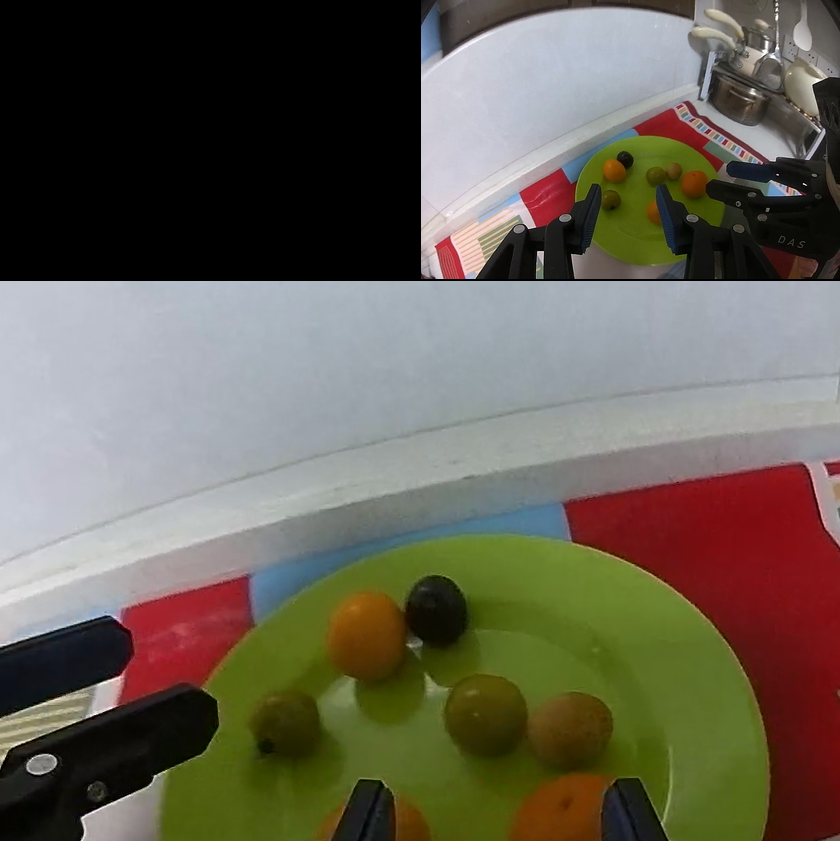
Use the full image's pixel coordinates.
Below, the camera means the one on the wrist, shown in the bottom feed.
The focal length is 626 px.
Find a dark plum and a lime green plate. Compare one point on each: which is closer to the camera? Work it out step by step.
Dark plum: pixel (439, 611), depth ≈ 24.8 cm
Lime green plate: pixel (692, 661), depth ≈ 21.9 cm
Comparison: 21.9 < 24.8
Answer: lime green plate
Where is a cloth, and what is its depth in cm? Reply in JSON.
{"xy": [743, 560], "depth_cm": 26.5}
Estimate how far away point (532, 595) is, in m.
0.261
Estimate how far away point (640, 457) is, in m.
0.281
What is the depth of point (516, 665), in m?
0.247
